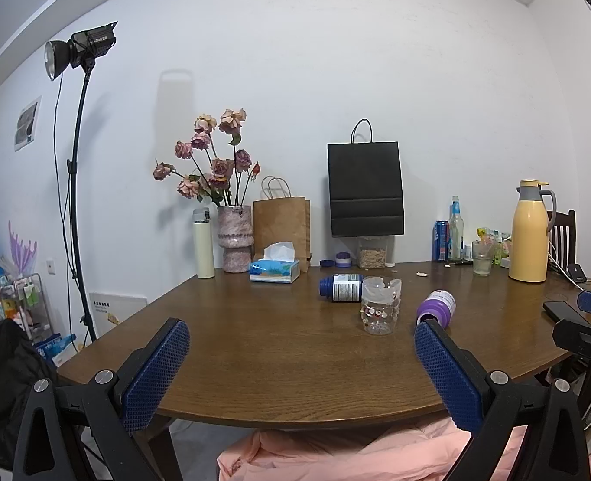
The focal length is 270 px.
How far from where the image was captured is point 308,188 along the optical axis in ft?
3.330

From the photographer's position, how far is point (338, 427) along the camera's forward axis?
0.777 feet

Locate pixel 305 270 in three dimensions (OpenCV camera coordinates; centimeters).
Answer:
(3.4, 10.4, 93.0)

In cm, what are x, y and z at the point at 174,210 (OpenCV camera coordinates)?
(-51.7, -13.0, 105.4)

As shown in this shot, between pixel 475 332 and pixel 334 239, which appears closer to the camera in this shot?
pixel 475 332

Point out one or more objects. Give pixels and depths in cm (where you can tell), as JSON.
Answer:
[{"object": "flower vase", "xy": [235, 244], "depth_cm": 93.2}, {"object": "blue-capped bottle", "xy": [341, 287], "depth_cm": 59.5}, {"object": "clear plastic cup", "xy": [380, 305]}]

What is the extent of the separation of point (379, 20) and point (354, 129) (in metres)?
0.636

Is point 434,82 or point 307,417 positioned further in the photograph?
point 434,82

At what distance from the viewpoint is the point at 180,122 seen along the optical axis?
1005mm

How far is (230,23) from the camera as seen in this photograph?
0.935 meters

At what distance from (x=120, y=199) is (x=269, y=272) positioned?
0.846m

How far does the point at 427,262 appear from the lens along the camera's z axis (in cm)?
98.5

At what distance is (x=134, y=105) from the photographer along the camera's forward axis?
3.282 ft

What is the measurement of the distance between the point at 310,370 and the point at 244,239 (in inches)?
26.14

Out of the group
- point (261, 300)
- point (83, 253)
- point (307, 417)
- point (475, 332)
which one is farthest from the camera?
point (83, 253)

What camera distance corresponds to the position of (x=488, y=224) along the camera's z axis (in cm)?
99.4

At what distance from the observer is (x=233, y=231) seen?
924 mm

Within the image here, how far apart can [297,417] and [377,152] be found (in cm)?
84.0
